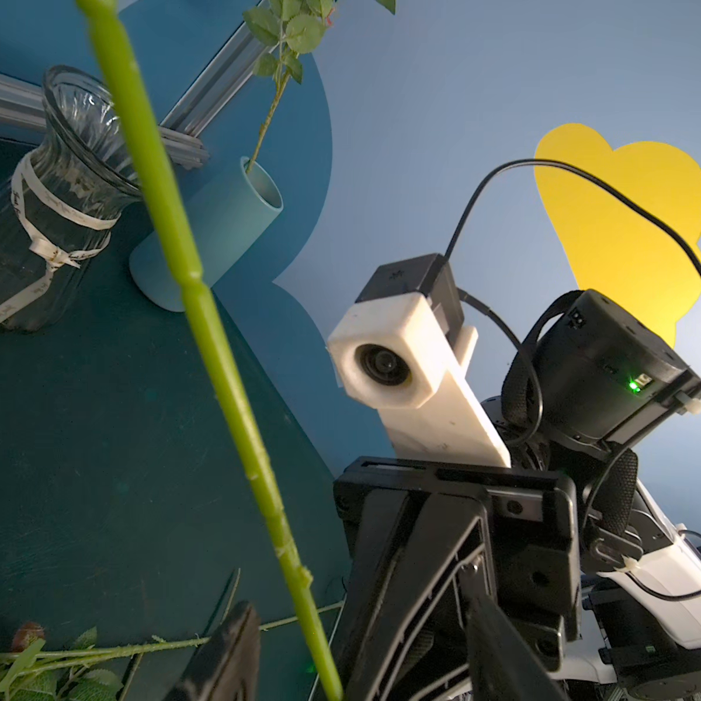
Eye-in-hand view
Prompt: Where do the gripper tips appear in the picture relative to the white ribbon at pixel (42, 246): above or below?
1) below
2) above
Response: 1)

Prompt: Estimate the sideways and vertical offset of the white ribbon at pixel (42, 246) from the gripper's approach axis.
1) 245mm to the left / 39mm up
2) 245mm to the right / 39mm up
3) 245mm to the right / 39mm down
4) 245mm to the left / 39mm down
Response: 1)

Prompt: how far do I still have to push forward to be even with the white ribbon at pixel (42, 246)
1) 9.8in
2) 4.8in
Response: 1)

